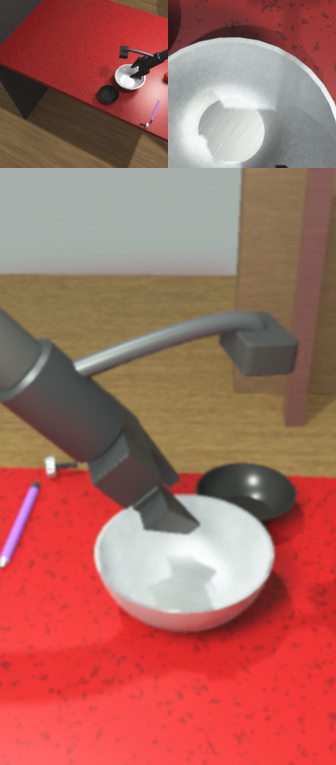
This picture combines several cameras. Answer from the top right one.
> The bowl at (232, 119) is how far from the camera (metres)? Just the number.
0.216
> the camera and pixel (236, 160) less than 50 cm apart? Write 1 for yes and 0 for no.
1
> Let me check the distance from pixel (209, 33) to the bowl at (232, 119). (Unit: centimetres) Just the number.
7.9
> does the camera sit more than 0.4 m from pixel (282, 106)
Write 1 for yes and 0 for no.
0
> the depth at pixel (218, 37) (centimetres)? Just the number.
21.6
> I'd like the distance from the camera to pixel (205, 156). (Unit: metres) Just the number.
0.215
